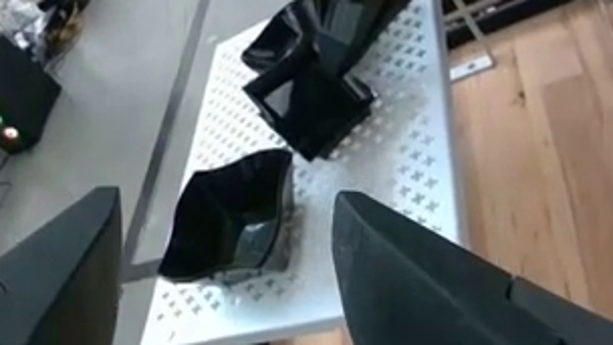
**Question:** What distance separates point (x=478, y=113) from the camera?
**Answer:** It's about 2.0 ft away.

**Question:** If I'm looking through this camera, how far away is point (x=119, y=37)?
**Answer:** Around 12.1 ft.

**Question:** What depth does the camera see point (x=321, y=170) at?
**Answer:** I'd estimate 1.5 ft.

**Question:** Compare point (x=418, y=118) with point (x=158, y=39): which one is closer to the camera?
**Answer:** Closer: point (x=418, y=118)

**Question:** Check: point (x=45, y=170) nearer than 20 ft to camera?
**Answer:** Yes.

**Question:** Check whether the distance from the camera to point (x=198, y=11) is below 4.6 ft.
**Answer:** No.

